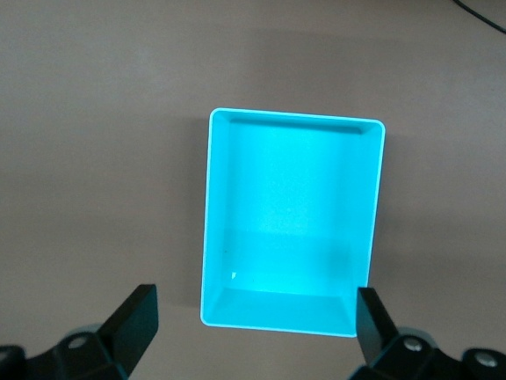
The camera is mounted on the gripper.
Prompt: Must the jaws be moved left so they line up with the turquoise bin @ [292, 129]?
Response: no

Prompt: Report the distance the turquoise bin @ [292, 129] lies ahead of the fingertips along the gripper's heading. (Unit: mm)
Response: 417

